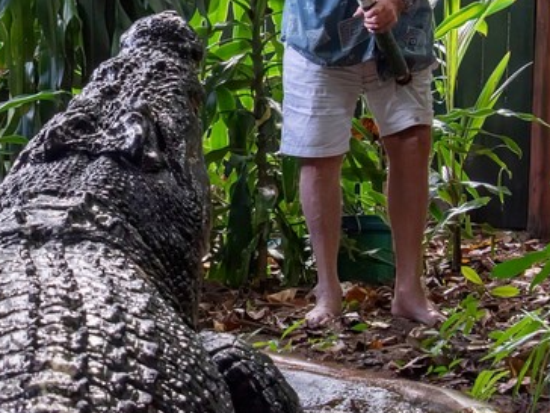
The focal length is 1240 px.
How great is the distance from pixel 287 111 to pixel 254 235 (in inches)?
28.9

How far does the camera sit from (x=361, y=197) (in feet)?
18.7

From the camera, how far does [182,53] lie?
3.15m

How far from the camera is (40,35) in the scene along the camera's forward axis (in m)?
4.57

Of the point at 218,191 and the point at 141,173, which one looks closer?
the point at 141,173

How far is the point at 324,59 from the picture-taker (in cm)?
438

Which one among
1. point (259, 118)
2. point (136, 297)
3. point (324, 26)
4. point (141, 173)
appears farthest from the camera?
point (259, 118)

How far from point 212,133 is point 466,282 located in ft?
4.17

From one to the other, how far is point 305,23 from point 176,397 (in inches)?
105

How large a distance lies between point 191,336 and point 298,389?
1195 millimetres

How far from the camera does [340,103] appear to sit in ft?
14.6

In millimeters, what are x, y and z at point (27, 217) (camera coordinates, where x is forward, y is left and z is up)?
(2525, 507, -23)

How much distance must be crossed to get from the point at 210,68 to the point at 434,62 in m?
1.08

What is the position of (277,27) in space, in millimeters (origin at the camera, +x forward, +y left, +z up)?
(5679, -11, 814)

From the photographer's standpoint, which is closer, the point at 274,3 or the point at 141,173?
the point at 141,173

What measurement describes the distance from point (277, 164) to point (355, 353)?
4.78 ft

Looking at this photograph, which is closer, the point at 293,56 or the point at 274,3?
the point at 293,56

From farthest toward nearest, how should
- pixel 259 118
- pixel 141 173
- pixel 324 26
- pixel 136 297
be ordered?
pixel 259 118, pixel 324 26, pixel 141 173, pixel 136 297

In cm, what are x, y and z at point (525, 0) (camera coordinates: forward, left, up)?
(760, -149, 123)

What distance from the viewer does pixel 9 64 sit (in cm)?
454

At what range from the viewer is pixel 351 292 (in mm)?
4875

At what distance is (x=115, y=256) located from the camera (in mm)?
2465

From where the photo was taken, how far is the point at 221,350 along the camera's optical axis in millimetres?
2700
